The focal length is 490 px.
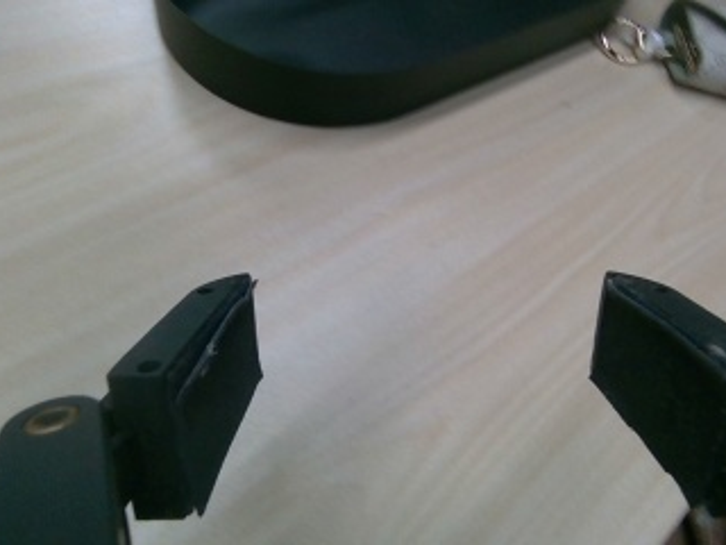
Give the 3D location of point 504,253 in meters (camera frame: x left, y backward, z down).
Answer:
(-0.057, -0.196, -0.008)

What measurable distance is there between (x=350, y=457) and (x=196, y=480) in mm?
84

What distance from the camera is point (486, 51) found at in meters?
0.222

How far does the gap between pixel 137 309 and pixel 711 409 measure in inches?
6.07

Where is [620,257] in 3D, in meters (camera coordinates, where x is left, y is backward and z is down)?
(-0.110, -0.205, -0.006)

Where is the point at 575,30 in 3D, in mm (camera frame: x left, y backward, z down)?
(-115, -261, -131)

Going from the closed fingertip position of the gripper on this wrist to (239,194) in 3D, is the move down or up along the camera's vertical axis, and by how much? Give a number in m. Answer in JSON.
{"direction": "up", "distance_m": 0.037}

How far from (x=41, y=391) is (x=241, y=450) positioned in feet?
0.197

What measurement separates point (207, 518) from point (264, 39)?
0.201m

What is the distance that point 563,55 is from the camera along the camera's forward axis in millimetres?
269

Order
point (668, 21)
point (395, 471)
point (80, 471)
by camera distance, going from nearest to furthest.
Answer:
point (80, 471)
point (395, 471)
point (668, 21)

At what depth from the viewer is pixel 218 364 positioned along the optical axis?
3.21 inches

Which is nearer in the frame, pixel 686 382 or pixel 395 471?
pixel 686 382

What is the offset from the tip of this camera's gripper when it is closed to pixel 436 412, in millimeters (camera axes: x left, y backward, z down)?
(-11, -48, 38)

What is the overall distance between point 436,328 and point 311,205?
0.067m

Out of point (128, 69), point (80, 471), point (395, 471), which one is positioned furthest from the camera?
point (128, 69)

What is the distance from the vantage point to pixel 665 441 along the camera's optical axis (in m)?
0.078

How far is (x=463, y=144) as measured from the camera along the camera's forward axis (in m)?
0.223

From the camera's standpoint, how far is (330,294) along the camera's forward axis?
0.175 meters

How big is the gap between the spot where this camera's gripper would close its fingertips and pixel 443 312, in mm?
68

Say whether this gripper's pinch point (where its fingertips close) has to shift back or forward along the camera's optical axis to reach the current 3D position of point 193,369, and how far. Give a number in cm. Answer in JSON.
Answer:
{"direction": "back", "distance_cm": 4.0}

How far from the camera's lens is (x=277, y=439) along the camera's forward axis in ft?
0.489

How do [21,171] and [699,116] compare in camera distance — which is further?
[699,116]

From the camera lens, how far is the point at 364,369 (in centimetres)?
16.4

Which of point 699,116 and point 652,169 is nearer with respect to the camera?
point 652,169

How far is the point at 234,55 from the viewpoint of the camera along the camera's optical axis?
0.619 feet

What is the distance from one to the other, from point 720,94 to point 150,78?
300 millimetres
